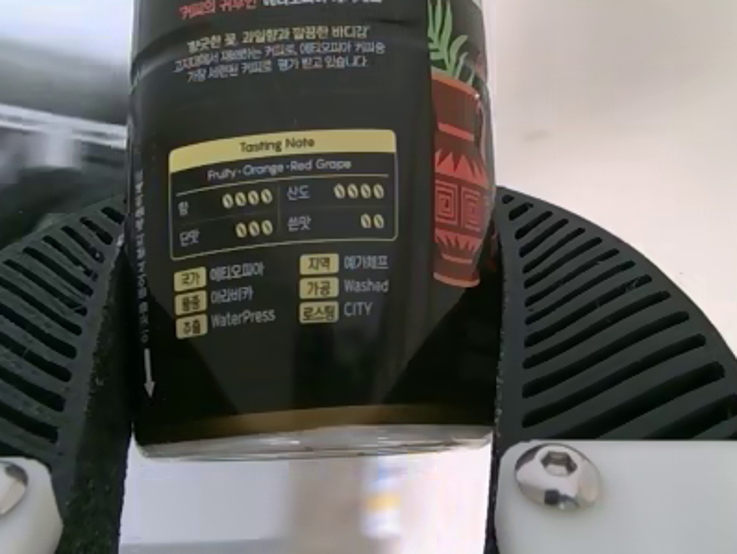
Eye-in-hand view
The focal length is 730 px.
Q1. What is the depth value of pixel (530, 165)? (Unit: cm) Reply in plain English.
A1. It's 49.4 centimeters away.

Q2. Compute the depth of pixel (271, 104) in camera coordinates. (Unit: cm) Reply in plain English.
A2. Depth: 9.7 centimeters.

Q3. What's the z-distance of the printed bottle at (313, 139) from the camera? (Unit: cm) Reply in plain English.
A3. Somewhere near 9.6 centimeters.

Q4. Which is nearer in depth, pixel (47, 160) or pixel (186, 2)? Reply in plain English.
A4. Pixel (186, 2), by the look of it.

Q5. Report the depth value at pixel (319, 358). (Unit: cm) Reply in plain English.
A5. Looks like 9.4 centimeters.

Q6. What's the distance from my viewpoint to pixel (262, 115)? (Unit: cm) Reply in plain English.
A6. About 9.7 centimeters from the camera.

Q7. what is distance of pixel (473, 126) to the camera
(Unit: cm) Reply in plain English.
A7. Close to 10.4 centimeters.

